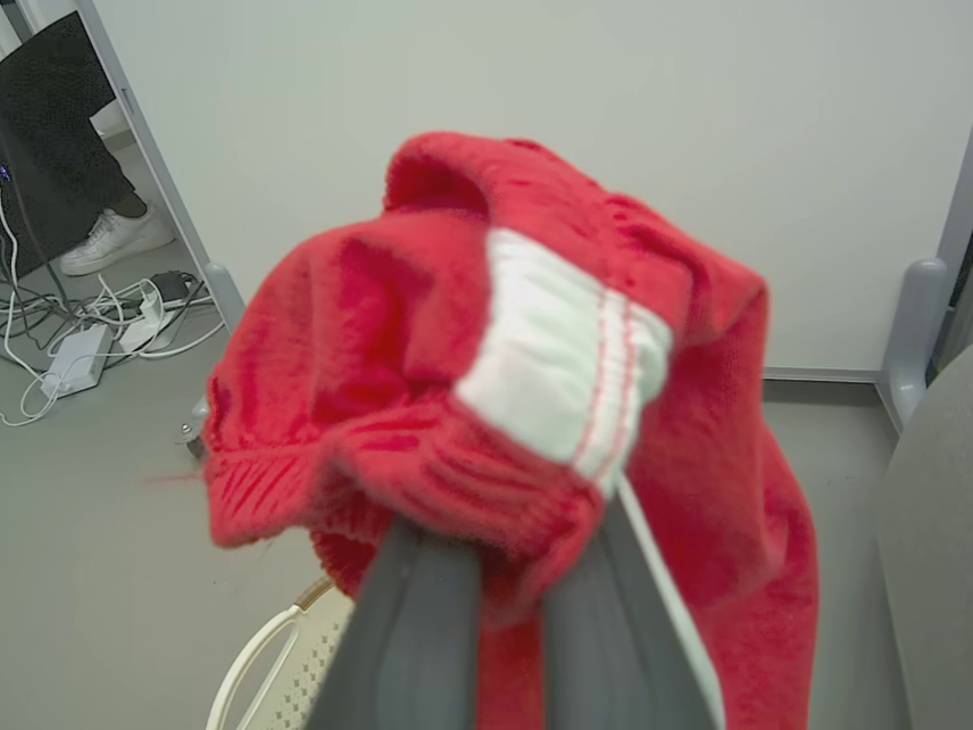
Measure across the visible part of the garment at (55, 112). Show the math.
Actual size ≈ 44.4 cm
Edge pixels: (24, 43), (100, 210)
Apparent size = √((100 - 24)² + (210 - 43)²) = 183 px
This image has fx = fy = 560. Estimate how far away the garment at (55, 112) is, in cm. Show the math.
Distance = focal length · actual size / apparent size = 560 · 44.4 / 183 = 135.9 cm
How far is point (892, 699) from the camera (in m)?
0.471
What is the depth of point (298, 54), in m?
0.631
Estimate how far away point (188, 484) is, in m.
0.805
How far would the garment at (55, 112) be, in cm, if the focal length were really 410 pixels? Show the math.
Distance = focal length · actual size / apparent size = 410 · 44.4 / 183 = 99.5 cm
